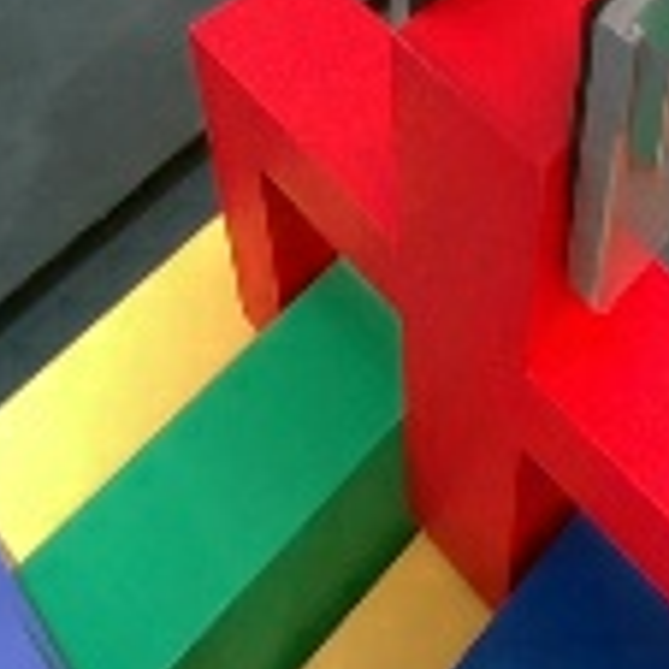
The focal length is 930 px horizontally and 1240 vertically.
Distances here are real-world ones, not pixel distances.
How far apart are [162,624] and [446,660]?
59mm

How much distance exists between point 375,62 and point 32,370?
188 millimetres

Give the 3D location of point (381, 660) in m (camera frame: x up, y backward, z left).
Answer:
(-0.053, -0.200, -0.010)

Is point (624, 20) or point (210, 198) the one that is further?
point (210, 198)

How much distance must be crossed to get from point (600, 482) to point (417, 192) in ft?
0.150

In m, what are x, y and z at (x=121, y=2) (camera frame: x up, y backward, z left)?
(0.090, -0.350, 0.076)

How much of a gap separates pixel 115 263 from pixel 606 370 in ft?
0.778

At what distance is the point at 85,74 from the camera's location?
1.135ft

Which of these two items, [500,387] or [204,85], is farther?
[204,85]

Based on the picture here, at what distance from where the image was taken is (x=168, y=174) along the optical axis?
1.202 feet

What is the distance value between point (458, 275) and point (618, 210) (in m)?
0.036

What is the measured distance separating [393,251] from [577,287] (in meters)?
0.042

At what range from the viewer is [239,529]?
0.188 m

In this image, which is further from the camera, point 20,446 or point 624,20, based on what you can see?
point 20,446

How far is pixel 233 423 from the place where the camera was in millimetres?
201

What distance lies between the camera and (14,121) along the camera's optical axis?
33.8 centimetres

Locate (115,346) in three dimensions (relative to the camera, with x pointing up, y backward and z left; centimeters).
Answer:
(-0.2, -25.5, 5.7)

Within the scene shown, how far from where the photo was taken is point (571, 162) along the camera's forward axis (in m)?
0.126

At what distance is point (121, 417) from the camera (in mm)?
243

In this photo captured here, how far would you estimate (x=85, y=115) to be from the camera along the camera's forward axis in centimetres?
34.6

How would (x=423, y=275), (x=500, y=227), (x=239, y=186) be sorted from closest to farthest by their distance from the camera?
(x=500, y=227) < (x=423, y=275) < (x=239, y=186)

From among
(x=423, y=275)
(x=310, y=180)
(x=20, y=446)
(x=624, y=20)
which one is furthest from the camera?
(x=20, y=446)

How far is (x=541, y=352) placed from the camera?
146 mm
